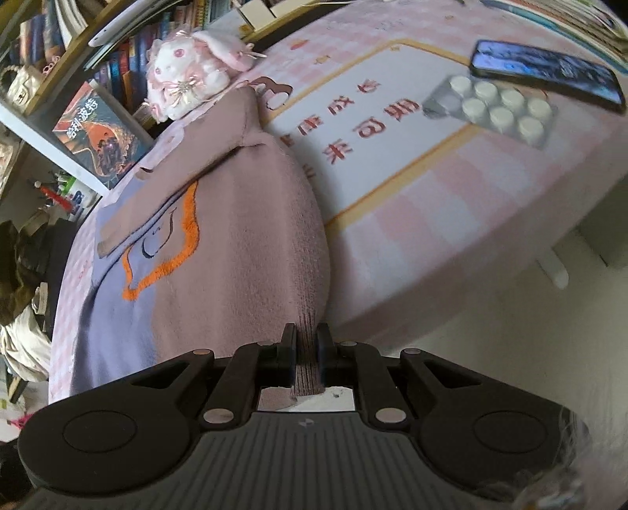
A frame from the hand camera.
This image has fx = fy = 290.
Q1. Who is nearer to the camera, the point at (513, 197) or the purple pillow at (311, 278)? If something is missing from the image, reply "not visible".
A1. not visible

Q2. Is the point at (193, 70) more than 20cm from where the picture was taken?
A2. Yes.

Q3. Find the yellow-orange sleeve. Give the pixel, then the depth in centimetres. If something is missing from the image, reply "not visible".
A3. not visible

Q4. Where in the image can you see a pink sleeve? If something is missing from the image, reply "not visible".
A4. (188, 173)

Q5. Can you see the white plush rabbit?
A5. Yes.

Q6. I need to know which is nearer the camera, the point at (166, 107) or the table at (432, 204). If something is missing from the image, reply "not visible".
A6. The table at (432, 204) is closest.

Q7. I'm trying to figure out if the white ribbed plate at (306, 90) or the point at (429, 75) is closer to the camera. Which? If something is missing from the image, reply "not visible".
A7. not visible

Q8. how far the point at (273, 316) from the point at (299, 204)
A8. 7.2cm or so.

